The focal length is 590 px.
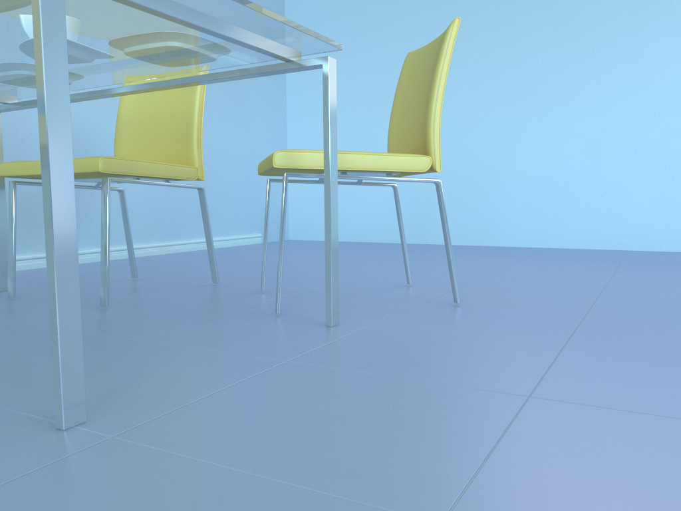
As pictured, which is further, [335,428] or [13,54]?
[13,54]

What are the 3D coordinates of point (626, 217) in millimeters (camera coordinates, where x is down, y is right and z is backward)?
(-188, 1431, -2955)

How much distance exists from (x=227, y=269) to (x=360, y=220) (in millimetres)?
1589

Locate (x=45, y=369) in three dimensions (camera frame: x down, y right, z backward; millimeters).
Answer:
(182, -471, -942)

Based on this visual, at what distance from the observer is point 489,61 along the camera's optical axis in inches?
128

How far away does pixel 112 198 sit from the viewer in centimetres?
277

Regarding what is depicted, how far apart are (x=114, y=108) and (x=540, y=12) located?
7.25 feet

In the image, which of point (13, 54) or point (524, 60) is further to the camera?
point (524, 60)

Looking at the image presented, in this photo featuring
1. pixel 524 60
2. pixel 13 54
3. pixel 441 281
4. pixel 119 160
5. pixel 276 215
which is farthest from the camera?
pixel 276 215

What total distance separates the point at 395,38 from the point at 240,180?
1265mm

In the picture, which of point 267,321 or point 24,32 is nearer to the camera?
point 24,32

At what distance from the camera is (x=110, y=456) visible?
62 cm

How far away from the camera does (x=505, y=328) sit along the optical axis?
1.21m

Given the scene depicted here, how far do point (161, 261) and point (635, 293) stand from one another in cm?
192

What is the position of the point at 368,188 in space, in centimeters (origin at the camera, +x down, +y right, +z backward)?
(-42, 17, -372)

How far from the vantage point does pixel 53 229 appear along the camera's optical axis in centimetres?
67

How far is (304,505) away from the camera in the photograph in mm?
512

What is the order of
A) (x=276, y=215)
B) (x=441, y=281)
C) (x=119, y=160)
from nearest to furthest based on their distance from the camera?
(x=119, y=160) → (x=441, y=281) → (x=276, y=215)

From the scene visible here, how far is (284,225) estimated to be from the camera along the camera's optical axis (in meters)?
1.35

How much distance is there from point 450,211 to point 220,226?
135 cm

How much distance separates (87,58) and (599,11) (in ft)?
8.54

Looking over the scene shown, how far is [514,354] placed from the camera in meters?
1.00

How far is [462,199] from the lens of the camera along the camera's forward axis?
3.40 metres
